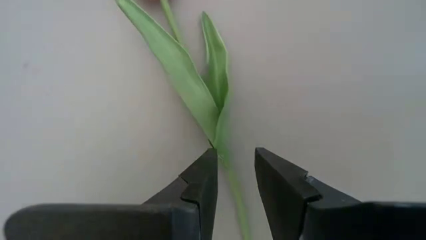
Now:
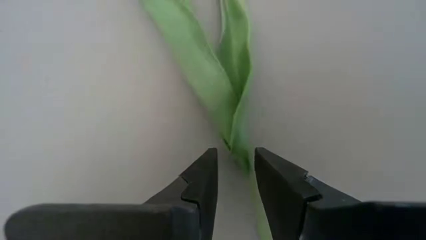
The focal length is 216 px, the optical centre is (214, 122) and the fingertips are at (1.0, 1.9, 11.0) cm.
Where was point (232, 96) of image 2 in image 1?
[215, 109]
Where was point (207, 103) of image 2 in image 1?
[194, 114]
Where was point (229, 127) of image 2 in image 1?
[214, 133]
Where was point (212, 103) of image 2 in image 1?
[198, 114]
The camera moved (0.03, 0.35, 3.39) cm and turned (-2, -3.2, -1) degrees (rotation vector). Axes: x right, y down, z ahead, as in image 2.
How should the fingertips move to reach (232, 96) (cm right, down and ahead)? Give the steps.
Match in image 1: (215, 109)
Lens distortion: small, but the point shifts too little to triangulate reliably
Depth ~ 11.1 cm
Right of the camera = (x - centre x) * depth / focal length = (232 - 214) * 11.1 / 216 = 0.9 cm
Down from the camera = (y - centre y) * depth / focal length = (96 - 122) * 11.1 / 216 = -1.3 cm
Offset = (right, down, depth) - fingertips = (0.9, -1.3, 11.1) - (1.0, 1.9, 11.0) = (-0.1, -3.2, 0.1) cm
Between the fingers? no
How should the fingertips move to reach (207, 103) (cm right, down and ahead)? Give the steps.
Match in image 1: (194, 114)
Lens distortion: small
With the camera's turn undone = (194, 114) rotated by (2, 3.2, 1) degrees = (206, 106)
Shift in y = 106 - 103 = 3 px, too small to triangulate
Depth ~ 11.0 cm
Right of the camera = (x - centre x) * depth / focal length = (207 - 214) * 11.0 / 216 = -0.4 cm
Down from the camera = (y - centre y) * depth / focal length = (103 - 122) * 11.0 / 216 = -1.0 cm
Offset = (right, down, depth) - fingertips = (-0.4, -1.0, 11.0) - (1.0, 1.9, 11.0) = (-1.4, -2.9, 0.0) cm
Between the fingers? no
